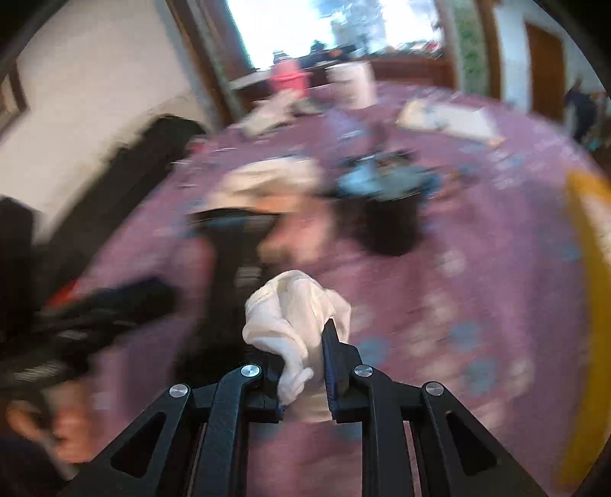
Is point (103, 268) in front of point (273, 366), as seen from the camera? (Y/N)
N
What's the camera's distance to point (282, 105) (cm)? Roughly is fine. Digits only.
41
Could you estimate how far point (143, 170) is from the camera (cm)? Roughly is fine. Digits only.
101
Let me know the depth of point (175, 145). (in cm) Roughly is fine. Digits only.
112
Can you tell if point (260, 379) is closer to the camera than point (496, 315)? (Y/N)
Y
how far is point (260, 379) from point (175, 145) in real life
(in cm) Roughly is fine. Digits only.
147
